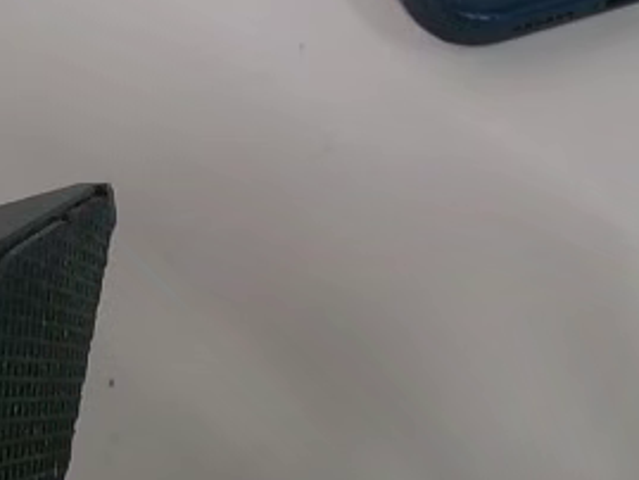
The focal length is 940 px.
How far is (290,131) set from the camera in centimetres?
14.3

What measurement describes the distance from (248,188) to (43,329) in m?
0.056

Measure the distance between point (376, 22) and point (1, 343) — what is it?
0.328 ft

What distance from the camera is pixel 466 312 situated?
0.130 metres

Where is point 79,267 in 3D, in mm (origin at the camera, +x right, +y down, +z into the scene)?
(-24, 3, 94)

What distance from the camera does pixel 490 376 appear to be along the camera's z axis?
126 mm

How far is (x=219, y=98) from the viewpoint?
0.144 m

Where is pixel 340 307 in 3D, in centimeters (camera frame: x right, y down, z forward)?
(0.3, 0.9, 12.8)

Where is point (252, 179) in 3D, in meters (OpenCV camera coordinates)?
(-0.010, -0.009, 0.137)

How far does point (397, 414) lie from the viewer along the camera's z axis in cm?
12.3

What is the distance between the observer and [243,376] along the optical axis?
121 millimetres

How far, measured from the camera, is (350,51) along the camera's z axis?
0.152 meters

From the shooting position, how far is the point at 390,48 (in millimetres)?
154

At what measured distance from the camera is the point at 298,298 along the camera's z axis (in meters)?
0.128

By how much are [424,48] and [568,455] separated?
0.228 feet
